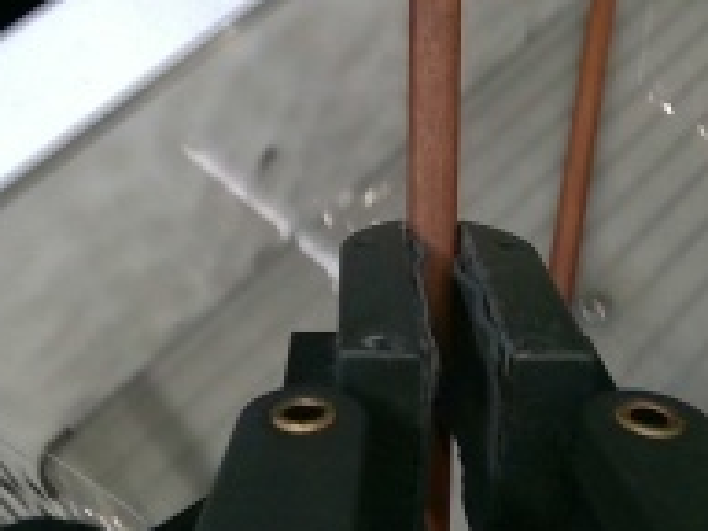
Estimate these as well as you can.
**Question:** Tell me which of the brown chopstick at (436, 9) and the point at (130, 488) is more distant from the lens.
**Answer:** point at (130, 488)

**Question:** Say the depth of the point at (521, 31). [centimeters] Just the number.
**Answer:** 24.5

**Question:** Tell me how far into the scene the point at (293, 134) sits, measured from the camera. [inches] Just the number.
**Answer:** 7.9

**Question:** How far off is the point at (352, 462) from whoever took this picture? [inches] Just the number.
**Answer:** 2.4

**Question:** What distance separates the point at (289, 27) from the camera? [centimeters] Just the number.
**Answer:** 17.9

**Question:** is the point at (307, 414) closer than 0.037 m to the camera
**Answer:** no

